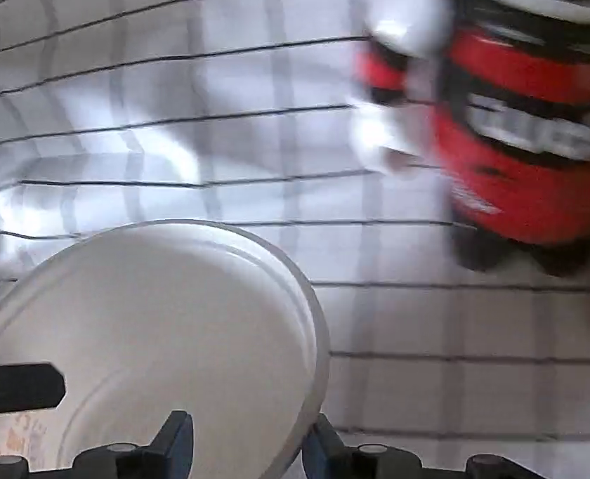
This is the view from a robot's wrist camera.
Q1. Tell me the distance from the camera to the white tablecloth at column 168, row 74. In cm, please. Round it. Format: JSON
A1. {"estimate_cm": 29}

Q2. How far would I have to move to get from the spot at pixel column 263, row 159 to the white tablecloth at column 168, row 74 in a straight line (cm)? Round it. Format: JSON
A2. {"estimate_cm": 8}

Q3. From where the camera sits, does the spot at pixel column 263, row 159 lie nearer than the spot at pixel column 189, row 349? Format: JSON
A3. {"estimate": false}

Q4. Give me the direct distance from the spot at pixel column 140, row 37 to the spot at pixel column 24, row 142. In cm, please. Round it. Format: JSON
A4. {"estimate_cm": 12}

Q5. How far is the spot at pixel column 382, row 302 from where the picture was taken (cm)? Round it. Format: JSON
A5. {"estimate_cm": 28}

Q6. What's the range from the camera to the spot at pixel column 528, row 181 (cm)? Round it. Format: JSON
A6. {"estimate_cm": 18}

